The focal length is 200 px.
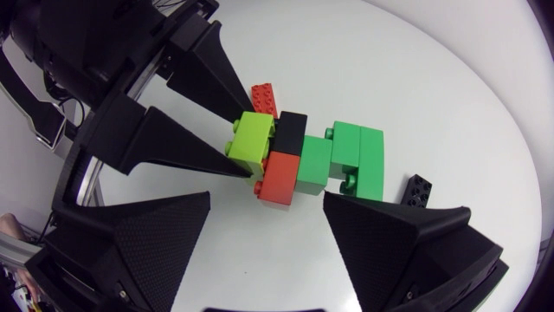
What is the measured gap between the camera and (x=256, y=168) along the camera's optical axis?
112 mm

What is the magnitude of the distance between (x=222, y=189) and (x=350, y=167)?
17.4 centimetres

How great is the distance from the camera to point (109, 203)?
0.823 feet

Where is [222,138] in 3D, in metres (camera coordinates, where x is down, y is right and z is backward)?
(-0.011, -0.069, -0.279)

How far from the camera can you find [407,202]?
184 millimetres

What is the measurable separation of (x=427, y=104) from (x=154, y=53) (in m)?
0.384

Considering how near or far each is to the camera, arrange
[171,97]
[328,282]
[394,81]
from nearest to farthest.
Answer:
[328,282], [394,81], [171,97]

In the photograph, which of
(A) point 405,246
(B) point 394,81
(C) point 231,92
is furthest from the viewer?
(B) point 394,81

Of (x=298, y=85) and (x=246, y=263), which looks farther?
(x=298, y=85)

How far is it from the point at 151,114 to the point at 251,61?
0.319 metres

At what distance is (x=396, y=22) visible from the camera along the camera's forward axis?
1.285ft

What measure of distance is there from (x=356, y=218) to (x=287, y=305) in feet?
0.574

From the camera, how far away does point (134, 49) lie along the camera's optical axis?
6.0cm

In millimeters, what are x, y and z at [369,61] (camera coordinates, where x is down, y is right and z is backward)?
(-161, 190, -318)

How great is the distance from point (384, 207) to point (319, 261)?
0.164 meters

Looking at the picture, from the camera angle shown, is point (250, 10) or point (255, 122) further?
point (250, 10)

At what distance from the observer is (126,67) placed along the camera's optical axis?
0.211 ft

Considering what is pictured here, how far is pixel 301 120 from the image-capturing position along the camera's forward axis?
130 millimetres

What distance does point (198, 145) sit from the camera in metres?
0.092

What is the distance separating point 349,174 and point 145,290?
12.9 cm

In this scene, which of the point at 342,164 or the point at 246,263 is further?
the point at 246,263

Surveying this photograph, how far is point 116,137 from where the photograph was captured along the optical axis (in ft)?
0.203

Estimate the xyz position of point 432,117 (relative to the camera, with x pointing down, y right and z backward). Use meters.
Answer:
(-0.049, 0.277, -0.248)
